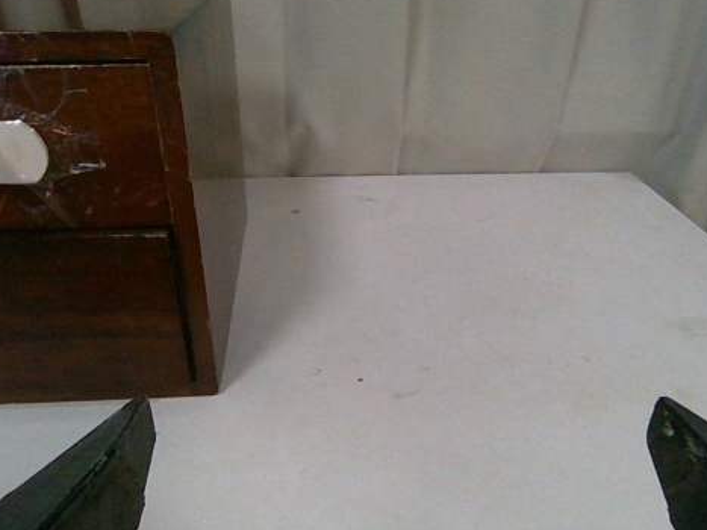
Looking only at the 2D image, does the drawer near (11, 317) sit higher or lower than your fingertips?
Higher.
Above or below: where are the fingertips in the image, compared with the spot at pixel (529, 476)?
Above.
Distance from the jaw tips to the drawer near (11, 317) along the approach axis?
~196 millimetres.
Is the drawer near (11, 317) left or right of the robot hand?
Left.
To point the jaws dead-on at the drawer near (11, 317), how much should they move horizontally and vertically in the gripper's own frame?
Left 188 millimetres, down 114 millimetres.
